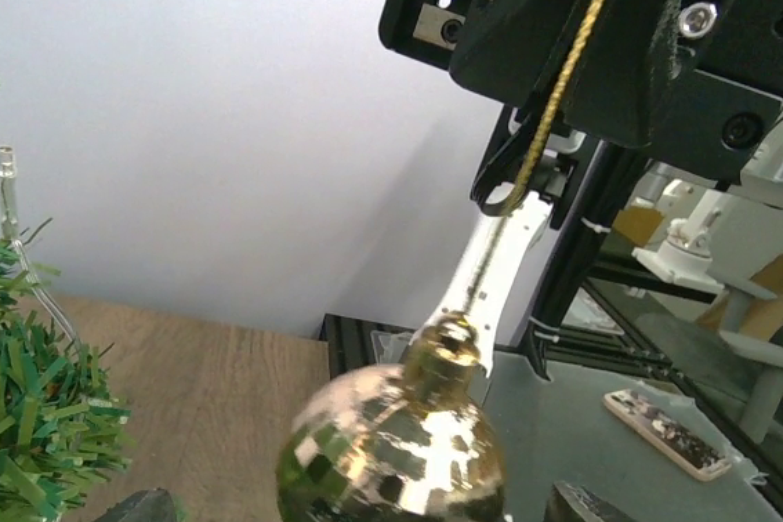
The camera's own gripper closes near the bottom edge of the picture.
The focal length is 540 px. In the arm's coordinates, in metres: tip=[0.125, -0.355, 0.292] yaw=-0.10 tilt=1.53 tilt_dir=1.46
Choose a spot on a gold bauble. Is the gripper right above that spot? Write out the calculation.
Gold bauble: at (424, 515)
Where the gripper would land: below the picture
Error right in the picture ≈ 0.014 m
Error up in the picture ≈ 0.007 m
Picture right, in the arm's axes = (cos(yaw), sin(yaw)) = (cos(-0.10), sin(-0.10)) = (0.995, -0.100)
Picture up, in the arm's axes = (-sin(yaw), cos(yaw)) = (0.100, 0.995)
Move = error right · picture right + error up · picture up = 0.014 · (0.995, -0.100) + 0.007 · (0.100, 0.995) = (0.015, 0.006) m
New position = tip + move = (0.125, -0.355) + (0.015, 0.006) = (0.140, -0.349) m
Distance to move = √(0.015² + 0.006²) = 0.016 m
Lined up (within 0.02 m)? 0.016 < 0.02, so yes
